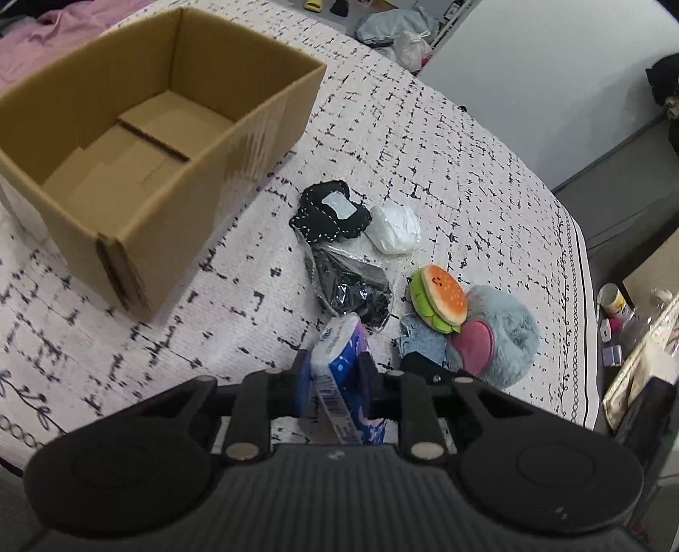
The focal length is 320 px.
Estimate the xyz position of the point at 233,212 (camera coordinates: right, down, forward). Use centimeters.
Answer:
(-7.4, -5.2, 22.1)

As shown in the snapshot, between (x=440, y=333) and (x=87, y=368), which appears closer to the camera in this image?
(x=87, y=368)

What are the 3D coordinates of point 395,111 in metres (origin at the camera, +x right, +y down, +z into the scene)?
(0.082, -0.231, 0.374)

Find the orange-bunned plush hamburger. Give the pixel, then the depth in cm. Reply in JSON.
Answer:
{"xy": [439, 304], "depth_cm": 23.4}

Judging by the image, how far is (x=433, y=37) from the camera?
1.10m

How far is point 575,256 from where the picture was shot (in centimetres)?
45.4

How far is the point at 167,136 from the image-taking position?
0.22 m

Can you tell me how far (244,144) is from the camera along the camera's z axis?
5.77 inches

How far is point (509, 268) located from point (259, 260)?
12.10 inches

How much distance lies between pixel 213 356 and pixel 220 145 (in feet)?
0.38

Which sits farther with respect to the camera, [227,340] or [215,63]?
[215,63]

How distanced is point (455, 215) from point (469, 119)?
10.29 inches

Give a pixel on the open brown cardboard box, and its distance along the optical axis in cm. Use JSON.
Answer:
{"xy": [140, 140], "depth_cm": 20.7}

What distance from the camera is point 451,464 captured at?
56 mm

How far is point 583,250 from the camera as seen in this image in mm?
477

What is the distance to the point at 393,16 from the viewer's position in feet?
3.71

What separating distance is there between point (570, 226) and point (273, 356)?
60.2cm

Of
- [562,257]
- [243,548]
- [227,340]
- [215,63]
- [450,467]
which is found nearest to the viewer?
[243,548]

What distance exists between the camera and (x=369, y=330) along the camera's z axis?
22.7 centimetres
